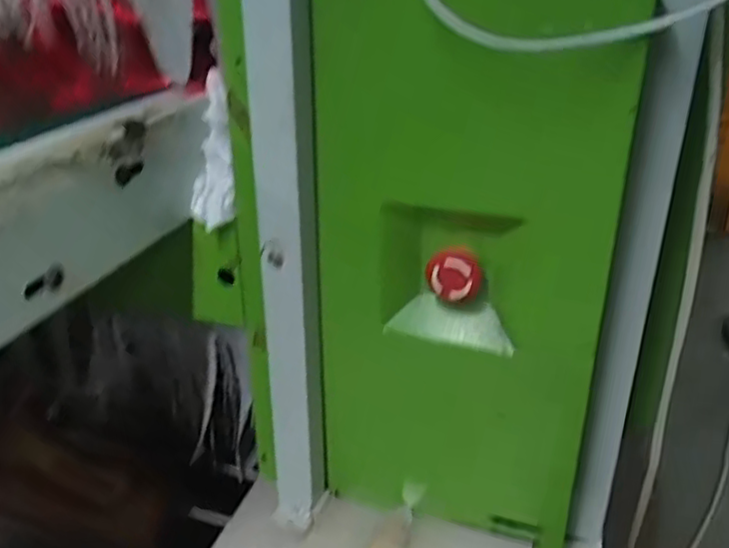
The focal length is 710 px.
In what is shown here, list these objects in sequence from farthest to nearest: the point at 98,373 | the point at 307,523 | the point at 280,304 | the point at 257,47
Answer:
the point at 98,373, the point at 307,523, the point at 280,304, the point at 257,47

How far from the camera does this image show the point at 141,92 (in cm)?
53.2

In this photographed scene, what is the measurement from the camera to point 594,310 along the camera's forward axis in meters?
0.513

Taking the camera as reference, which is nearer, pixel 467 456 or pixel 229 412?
pixel 467 456

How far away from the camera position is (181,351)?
614 millimetres

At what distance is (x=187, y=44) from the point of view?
499 mm

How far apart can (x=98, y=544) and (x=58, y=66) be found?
394 millimetres

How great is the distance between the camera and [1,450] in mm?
640

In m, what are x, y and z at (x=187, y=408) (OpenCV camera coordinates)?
(-0.157, 0.119, 0.628)

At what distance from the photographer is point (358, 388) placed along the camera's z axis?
21.69 inches

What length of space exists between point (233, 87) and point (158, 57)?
8.8cm

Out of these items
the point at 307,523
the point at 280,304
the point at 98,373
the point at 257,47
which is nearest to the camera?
the point at 257,47

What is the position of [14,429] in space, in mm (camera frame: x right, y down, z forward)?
(-325, 144, 656)

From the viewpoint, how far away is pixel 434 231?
49.6 cm

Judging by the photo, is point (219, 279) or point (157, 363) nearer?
point (219, 279)

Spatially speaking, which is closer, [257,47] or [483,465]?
[257,47]

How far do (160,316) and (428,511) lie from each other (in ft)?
0.914

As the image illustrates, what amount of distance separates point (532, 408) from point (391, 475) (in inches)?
5.33

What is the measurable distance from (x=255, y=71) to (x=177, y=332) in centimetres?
26.4

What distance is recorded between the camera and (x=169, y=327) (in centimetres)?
61.1

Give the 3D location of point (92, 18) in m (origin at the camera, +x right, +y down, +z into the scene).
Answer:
(-0.198, -0.185, 0.513)

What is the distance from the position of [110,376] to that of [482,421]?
1.121ft

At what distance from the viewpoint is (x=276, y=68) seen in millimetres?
424
